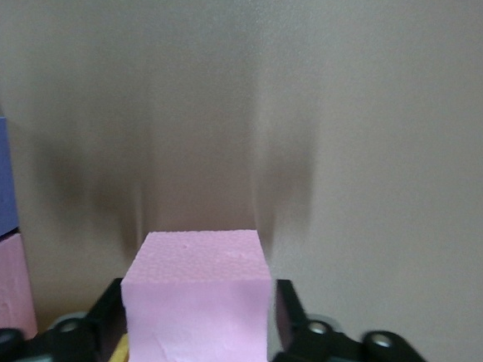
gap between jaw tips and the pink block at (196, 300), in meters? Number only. 0.050
